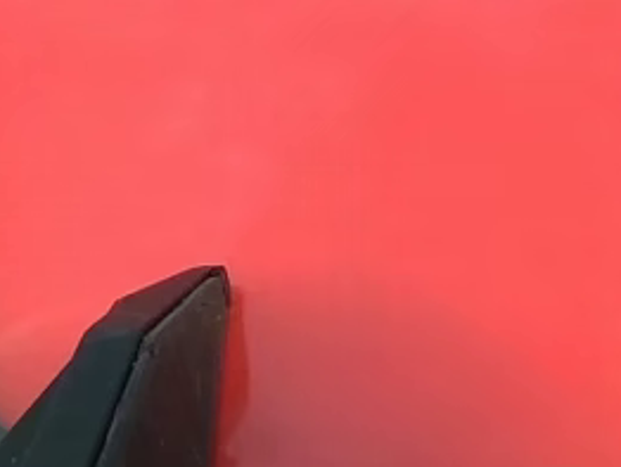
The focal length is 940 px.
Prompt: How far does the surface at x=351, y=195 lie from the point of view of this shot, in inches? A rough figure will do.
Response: It's roughly 5 inches from the lens.

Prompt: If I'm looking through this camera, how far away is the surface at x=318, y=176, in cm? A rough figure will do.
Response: Looks like 13 centimetres.

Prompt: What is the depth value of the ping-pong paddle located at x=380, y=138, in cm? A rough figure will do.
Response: The camera is 14 centimetres from the ping-pong paddle located at x=380, y=138.

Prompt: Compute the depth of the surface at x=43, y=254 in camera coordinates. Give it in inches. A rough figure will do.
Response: 5 inches, roughly.

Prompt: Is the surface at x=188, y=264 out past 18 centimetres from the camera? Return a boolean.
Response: False

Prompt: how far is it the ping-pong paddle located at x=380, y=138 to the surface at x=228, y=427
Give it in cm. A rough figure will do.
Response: Somewhere around 5 centimetres.

